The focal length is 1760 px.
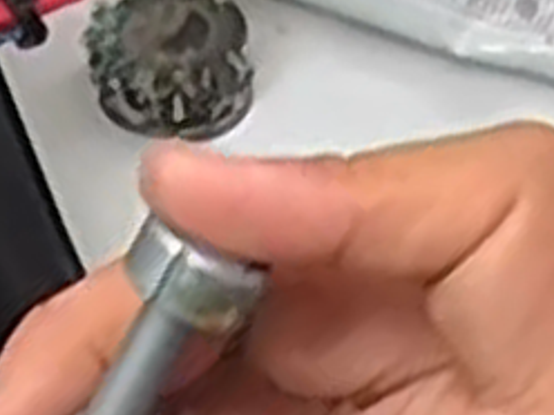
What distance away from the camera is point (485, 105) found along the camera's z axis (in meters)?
0.47

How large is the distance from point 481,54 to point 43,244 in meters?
0.14

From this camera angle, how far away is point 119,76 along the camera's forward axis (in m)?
0.44

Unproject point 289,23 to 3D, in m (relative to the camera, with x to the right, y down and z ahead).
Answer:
(0.003, -0.050, 0.483)

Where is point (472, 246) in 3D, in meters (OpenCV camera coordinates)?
(0.024, 0.005, 0.224)

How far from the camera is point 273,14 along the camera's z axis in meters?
0.49

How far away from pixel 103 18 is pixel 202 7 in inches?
1.02

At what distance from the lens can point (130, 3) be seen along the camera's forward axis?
1.507 feet

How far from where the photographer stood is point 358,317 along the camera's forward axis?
24.4 cm

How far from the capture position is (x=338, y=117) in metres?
0.47

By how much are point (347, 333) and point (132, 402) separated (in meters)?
0.03

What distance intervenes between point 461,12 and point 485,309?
25.3 cm

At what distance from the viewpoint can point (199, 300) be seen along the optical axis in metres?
0.22

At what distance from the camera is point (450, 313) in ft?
0.75

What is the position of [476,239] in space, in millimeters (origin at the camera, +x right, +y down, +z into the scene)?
(25, 4, 223)

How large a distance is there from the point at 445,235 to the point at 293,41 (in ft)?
0.86

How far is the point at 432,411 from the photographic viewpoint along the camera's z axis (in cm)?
23.5
